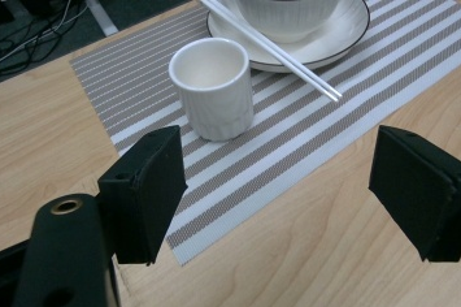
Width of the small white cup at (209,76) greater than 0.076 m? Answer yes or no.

No.

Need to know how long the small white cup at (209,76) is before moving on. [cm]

That's around 8 cm.

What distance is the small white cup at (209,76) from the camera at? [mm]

Depth: 257 mm.

